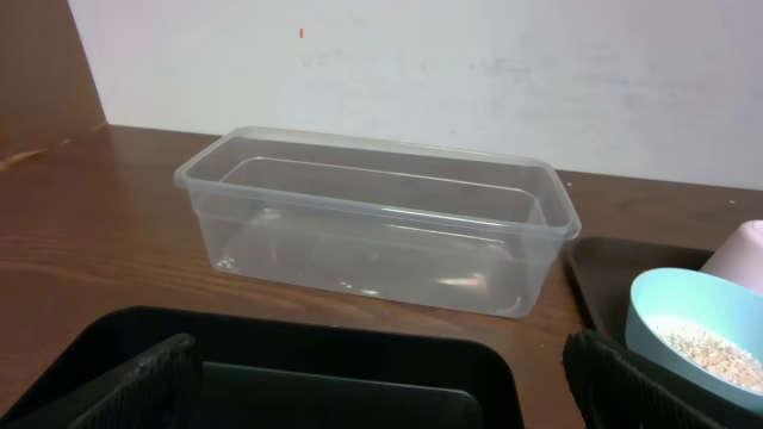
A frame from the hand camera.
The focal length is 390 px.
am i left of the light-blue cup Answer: Yes.
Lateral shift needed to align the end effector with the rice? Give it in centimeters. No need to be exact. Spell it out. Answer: Twenty-four centimetres right.
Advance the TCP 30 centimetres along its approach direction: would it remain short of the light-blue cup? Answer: No.
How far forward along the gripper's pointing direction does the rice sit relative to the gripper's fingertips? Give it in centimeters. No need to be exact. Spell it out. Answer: Fifteen centimetres.
